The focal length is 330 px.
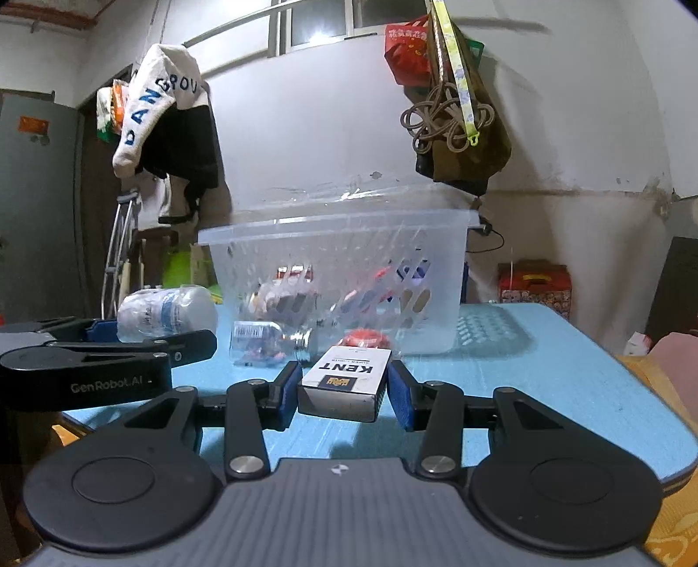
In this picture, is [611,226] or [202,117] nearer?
[611,226]

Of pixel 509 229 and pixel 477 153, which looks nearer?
pixel 477 153

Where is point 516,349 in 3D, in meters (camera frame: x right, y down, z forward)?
(0.161, 0.063, 0.279)

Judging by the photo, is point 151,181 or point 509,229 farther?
point 151,181

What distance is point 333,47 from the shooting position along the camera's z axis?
41.50 inches

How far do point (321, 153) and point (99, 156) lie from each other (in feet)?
6.077

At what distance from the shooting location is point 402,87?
3.332 ft

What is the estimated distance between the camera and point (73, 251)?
180.0cm

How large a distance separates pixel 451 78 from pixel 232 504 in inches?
38.35

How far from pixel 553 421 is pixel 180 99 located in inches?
58.88

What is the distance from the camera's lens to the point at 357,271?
0.914 feet

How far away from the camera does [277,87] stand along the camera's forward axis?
1.149 meters

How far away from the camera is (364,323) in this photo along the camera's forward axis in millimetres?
293

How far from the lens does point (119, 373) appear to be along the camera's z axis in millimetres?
111

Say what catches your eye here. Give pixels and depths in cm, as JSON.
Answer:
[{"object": "hanging brown bag", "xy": [462, 143], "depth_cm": 75.6}]

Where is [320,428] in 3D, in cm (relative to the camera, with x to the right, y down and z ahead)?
(-1.7, 8.8, 18.3)

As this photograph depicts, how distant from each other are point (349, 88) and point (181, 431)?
1267 mm

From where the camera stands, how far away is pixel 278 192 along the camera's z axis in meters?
1.218
